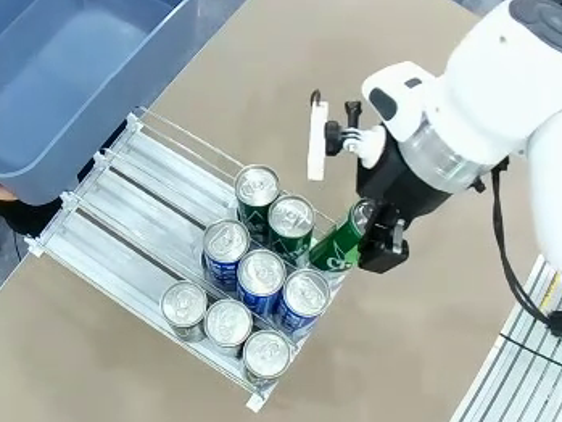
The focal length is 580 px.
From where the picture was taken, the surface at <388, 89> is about 19.3 inches away.
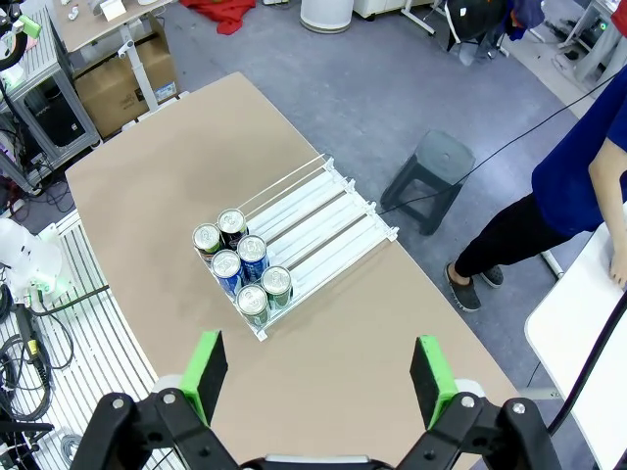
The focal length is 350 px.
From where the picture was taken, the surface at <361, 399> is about 25.7 inches away.
